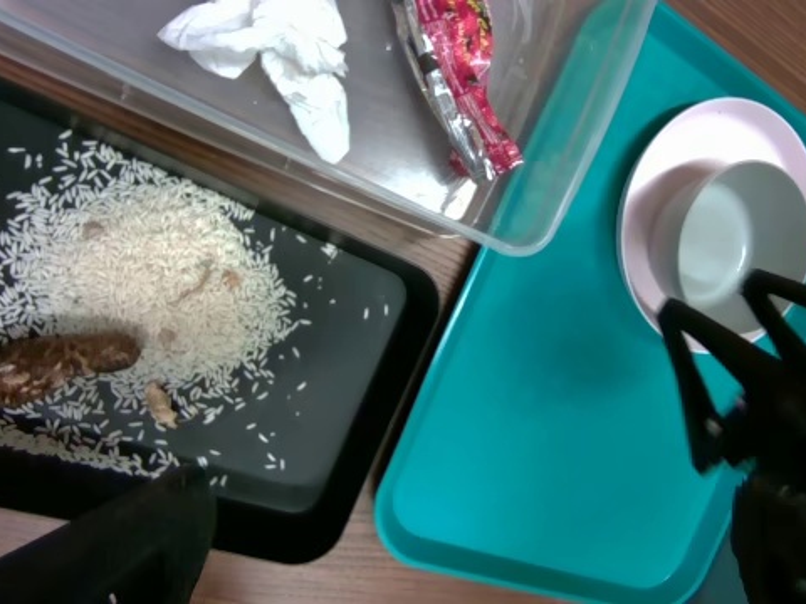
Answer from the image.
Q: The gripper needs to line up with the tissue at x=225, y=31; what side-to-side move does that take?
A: 4.6 inches left.
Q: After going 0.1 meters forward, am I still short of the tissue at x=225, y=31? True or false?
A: true
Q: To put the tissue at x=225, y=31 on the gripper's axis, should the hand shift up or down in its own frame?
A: Up.
